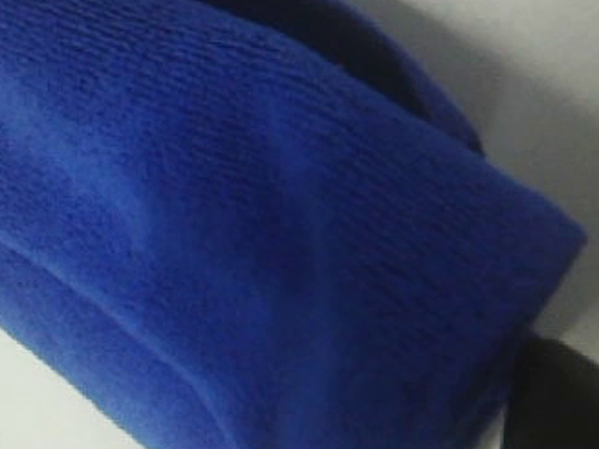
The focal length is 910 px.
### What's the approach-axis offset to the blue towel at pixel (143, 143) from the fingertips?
1.3cm

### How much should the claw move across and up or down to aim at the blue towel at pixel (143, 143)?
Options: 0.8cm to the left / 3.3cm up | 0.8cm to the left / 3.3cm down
0.8cm to the left / 3.3cm up

